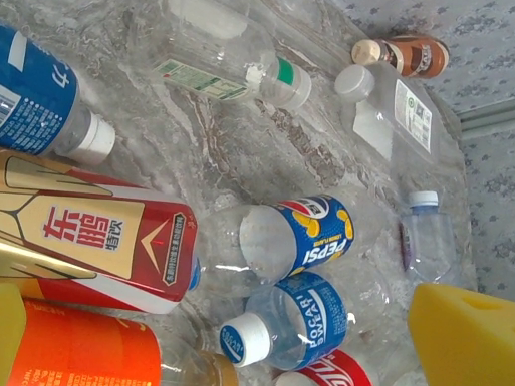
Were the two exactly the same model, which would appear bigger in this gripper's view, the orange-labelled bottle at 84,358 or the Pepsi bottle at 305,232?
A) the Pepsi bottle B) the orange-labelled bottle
B

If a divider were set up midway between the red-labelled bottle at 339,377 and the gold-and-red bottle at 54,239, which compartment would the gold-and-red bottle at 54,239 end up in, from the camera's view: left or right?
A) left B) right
A

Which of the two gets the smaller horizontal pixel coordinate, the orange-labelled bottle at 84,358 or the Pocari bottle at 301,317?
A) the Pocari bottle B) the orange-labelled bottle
B

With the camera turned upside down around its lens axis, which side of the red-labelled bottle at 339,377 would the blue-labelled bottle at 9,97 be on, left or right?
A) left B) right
B

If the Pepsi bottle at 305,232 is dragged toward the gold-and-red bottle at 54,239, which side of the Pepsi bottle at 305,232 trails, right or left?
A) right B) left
A

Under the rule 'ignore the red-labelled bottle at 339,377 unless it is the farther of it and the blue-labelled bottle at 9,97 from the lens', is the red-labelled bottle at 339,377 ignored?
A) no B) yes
A

